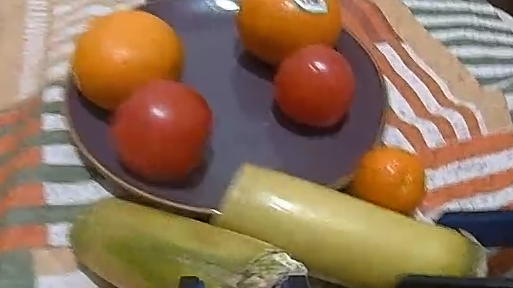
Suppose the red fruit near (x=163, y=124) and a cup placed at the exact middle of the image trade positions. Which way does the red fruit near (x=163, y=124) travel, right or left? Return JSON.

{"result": "right"}

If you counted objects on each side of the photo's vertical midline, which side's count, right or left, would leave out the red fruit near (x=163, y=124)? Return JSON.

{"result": "right"}

